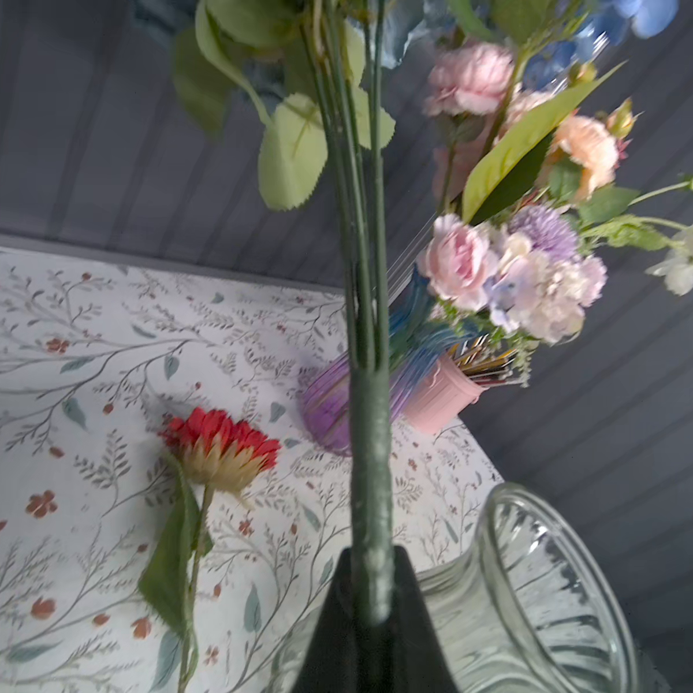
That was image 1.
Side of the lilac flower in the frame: right.
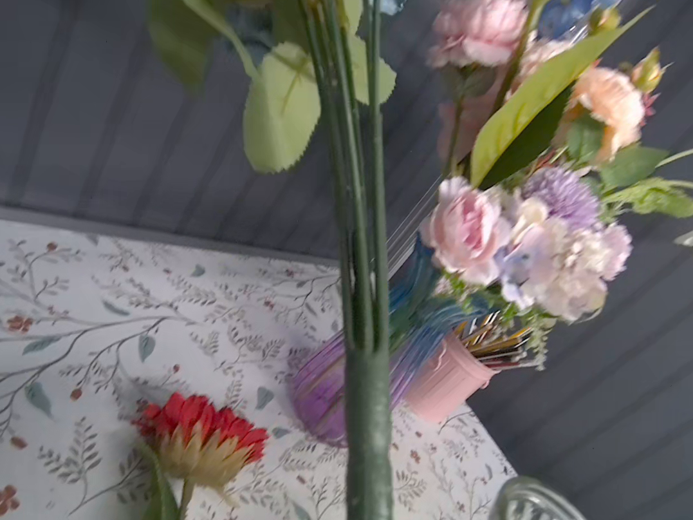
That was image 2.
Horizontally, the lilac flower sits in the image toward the right.
